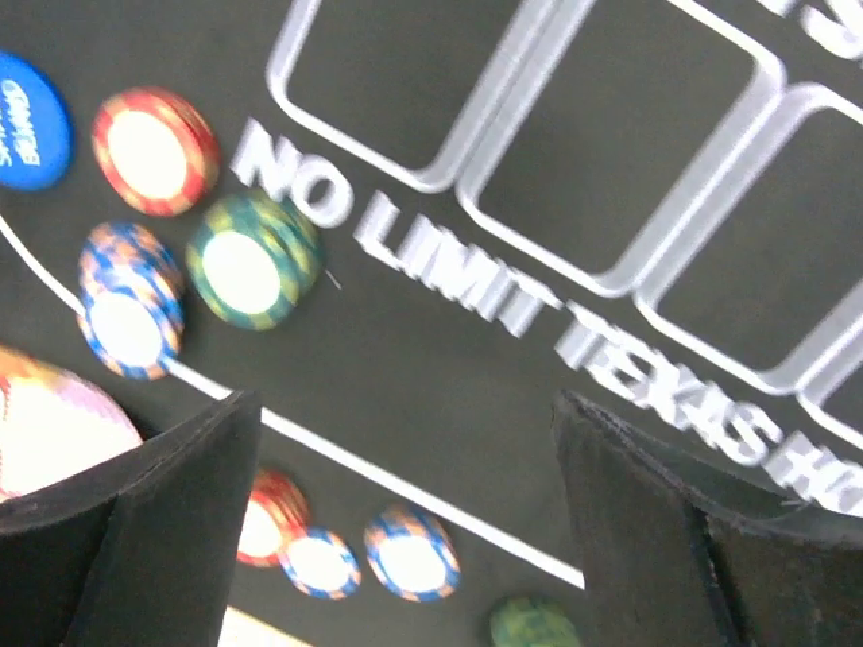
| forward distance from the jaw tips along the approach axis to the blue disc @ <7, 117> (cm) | 13 |
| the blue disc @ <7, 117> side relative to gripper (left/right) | left |
